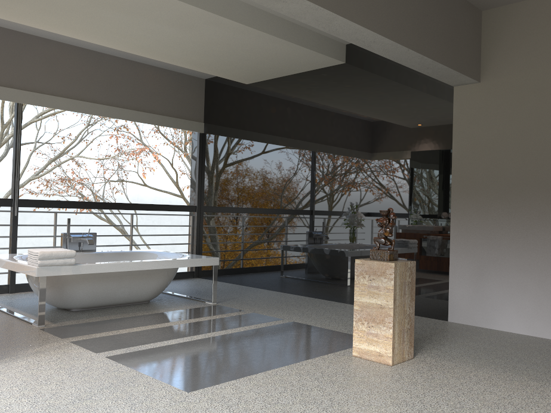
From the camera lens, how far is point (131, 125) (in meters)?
9.11

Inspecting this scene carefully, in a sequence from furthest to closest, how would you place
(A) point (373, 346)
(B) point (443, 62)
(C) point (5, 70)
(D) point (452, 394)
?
(C) point (5, 70), (B) point (443, 62), (A) point (373, 346), (D) point (452, 394)

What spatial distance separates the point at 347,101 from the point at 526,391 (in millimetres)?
3832

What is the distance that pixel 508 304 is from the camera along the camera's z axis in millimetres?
4766

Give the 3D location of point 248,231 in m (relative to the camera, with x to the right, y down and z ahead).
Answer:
(-0.37, 0.35, 7.22)

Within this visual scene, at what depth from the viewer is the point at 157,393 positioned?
9.63 feet

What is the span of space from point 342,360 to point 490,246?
82.0 inches

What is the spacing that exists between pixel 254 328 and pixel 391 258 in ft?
4.95

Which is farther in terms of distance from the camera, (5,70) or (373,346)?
(5,70)

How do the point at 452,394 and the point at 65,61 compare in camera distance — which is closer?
the point at 452,394

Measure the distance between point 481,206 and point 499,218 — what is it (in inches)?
8.1

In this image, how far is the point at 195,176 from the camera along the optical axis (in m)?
12.3

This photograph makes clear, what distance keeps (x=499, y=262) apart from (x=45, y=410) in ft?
12.8

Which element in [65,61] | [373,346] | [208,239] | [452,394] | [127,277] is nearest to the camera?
[452,394]

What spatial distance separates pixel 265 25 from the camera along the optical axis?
5215 mm

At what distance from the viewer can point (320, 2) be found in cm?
330

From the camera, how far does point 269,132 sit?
6.99 meters

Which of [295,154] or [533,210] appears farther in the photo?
[295,154]

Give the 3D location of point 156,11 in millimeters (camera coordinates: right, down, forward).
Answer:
(-1064, -1747, 4750)

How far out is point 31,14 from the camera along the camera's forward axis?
4.92 metres

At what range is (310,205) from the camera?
645 cm

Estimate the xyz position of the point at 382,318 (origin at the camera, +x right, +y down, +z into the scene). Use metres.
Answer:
(0.74, 0.77, 3.63)

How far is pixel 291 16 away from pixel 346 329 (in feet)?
8.83
